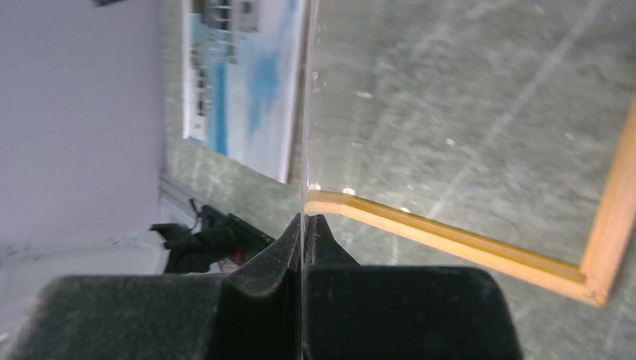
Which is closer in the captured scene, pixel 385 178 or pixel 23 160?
pixel 385 178

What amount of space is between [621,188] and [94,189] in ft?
2.735

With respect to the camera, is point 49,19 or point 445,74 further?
point 49,19

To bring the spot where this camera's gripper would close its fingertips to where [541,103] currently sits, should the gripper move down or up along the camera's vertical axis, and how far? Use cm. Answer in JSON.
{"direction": "up", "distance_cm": 8.4}

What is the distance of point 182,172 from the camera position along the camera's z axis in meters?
0.715

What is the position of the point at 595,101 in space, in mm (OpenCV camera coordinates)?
(216, -61, 255)

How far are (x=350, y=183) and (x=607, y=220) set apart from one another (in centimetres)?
25.7

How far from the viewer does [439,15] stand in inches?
12.52

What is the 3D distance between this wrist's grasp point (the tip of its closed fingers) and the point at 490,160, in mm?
235

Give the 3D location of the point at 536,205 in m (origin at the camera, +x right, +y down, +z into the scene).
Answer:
(0.194, 0.024, 0.294)

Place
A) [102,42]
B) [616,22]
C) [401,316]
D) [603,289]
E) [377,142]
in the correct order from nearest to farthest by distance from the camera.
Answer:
[401,316], [616,22], [603,289], [377,142], [102,42]

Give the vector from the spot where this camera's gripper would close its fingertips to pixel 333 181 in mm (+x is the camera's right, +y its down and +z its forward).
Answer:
(19, -14, 293)

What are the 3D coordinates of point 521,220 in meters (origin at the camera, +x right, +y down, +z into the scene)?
(0.186, 0.040, 0.304)

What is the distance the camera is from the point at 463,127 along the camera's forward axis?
32.3 cm

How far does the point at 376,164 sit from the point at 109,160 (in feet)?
1.947

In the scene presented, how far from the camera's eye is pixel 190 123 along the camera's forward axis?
0.651 meters

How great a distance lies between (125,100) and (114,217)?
0.860 ft

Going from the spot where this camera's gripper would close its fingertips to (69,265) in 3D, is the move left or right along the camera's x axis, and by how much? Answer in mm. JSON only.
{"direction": "left", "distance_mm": 305}

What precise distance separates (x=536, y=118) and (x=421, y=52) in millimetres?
128

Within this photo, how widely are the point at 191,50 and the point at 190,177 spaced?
0.256 m

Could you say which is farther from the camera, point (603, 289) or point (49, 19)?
point (49, 19)

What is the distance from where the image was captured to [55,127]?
1.952 ft

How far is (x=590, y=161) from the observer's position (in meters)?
0.264

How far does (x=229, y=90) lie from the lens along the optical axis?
548 millimetres

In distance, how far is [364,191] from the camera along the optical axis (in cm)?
41.3

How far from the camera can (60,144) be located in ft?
1.997

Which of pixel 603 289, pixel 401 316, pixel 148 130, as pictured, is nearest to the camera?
pixel 401 316
